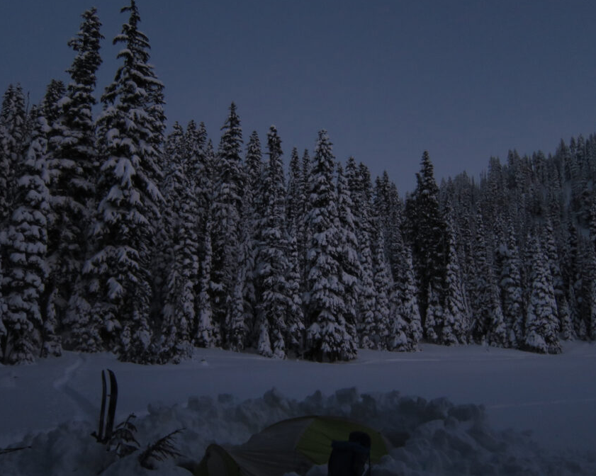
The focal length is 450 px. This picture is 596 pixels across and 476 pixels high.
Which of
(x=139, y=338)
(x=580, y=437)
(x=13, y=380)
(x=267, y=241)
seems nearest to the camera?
(x=580, y=437)

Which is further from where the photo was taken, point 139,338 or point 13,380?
point 139,338

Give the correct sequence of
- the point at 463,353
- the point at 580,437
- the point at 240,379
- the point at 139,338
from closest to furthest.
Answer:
the point at 580,437 < the point at 240,379 < the point at 139,338 < the point at 463,353

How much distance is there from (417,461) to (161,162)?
1142 inches

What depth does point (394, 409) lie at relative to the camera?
33.8 ft

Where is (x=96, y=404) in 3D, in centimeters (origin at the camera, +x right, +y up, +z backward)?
(-489, -402, -1076)

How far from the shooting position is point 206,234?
1302 inches

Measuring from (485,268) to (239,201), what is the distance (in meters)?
29.6

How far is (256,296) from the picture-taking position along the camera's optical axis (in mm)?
33129

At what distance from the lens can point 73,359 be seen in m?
18.1

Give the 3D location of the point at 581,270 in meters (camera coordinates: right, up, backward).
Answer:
(36.53, -4.22, -60.11)

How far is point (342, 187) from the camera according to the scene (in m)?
33.5

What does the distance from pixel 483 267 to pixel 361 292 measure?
20.0 metres

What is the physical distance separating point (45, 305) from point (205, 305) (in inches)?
434

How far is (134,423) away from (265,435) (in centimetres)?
266

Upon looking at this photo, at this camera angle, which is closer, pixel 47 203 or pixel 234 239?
pixel 47 203

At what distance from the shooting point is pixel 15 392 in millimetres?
11296

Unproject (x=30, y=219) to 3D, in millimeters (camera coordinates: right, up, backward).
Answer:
(-11456, 775, -18684)

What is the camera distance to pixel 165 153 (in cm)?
4299

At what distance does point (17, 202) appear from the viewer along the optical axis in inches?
770

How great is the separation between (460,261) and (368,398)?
59.2 meters

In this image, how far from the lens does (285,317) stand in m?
31.3
